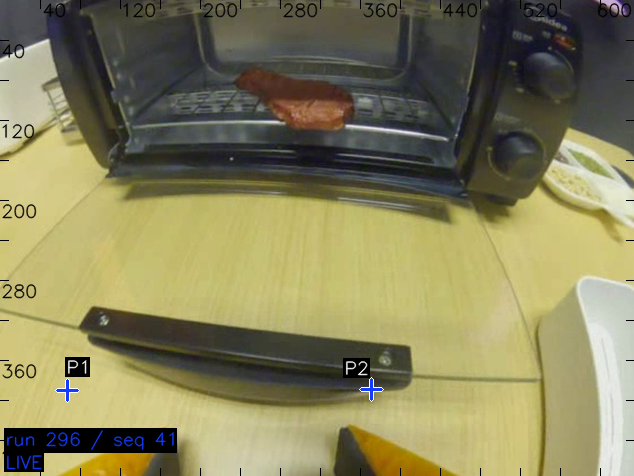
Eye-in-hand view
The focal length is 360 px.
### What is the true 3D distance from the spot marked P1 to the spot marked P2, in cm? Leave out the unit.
14.9

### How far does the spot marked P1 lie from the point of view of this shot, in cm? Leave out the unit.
13.6

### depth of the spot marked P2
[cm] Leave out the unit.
12.4

